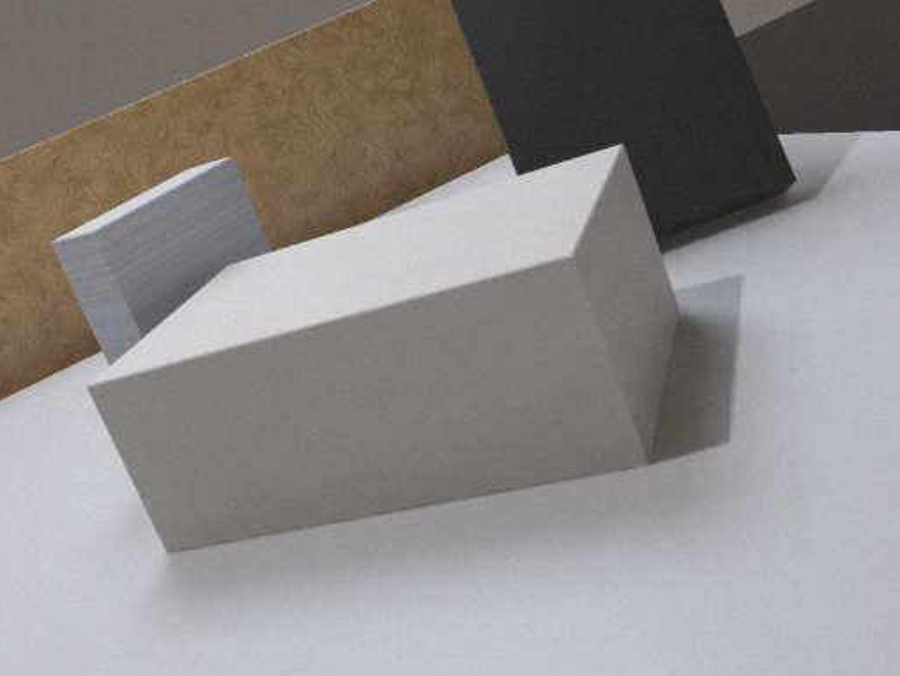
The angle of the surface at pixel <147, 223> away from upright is 0°.
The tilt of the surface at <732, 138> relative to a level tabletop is 66°.
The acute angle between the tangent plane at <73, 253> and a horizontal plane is 90°.
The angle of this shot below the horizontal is 18°.
